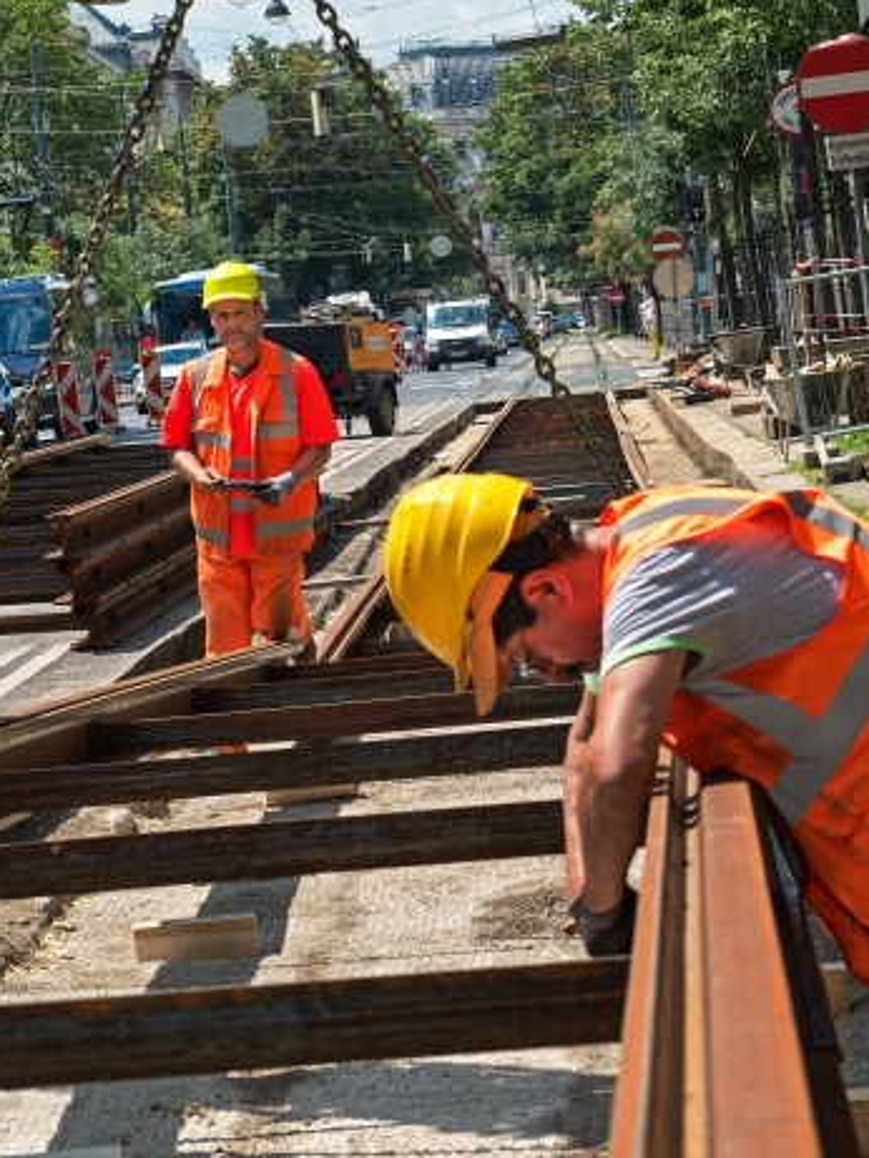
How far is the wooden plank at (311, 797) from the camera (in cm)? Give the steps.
Edge pixels: (265, 799), (359, 788)
Real size ~ 32.5 cm
Size in the image = sqrt((359 - 265)**2 + (799 - 788)**2) = 95 px
Focal length ~ 2640 px
Depth = focal length * real size / size in the image = 2640 * 32.5 / 95 = 903.2 cm
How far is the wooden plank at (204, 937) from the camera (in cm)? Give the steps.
Edge pixels: (133, 944), (259, 934)
Real size ~ 33.2 cm
Size in the image = sqrt((259 - 133)**2 + (944 - 934)**2) = 126 px
Depth = focal length * real size / size in the image = 2640 * 33.2 / 126 = 695.6 cm
